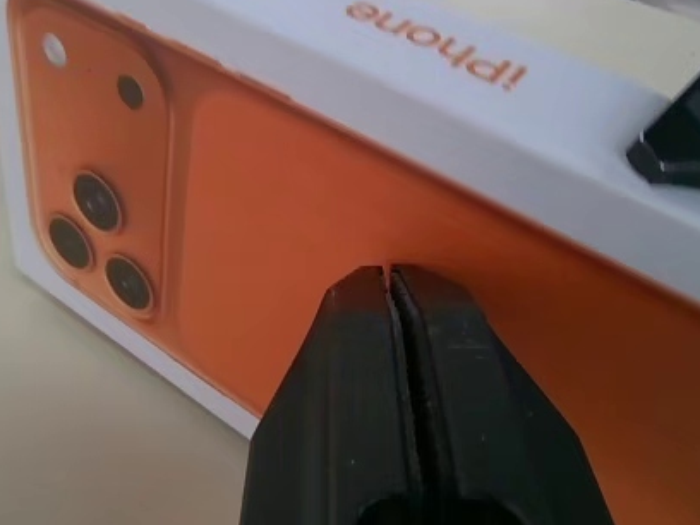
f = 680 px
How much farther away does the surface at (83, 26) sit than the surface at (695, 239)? 0.039 m
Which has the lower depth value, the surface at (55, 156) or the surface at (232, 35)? the surface at (232, 35)
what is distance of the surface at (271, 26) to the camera 0.101 m
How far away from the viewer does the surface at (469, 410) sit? 0.065 m
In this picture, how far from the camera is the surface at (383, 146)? 0.099 m
